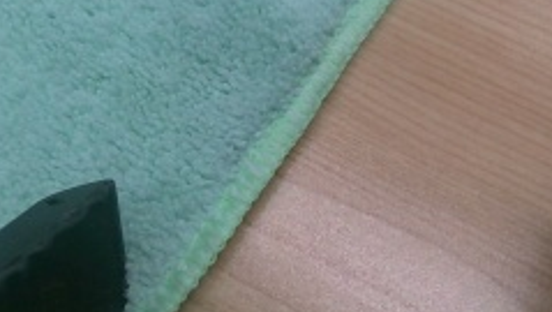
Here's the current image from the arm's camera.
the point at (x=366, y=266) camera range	3.9 inches
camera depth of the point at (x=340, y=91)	4.6 inches
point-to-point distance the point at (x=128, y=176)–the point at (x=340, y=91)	2.0 inches
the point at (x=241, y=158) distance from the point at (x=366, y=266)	1.4 inches
